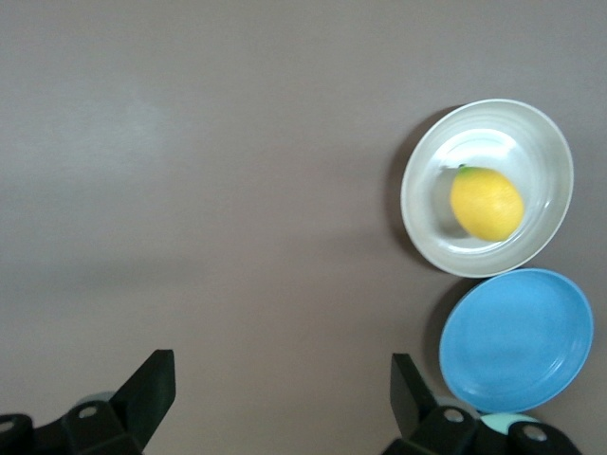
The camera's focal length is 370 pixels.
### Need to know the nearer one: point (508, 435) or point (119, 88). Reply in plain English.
Looking at point (508, 435) and point (119, 88), what sits nearer the lens is point (508, 435).

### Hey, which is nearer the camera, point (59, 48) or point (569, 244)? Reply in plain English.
Between point (59, 48) and point (569, 244), the one that comes first in depth is point (59, 48).

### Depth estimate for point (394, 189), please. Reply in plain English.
Along the camera's viewing axis, point (394, 189) is 41.9 centimeters out.

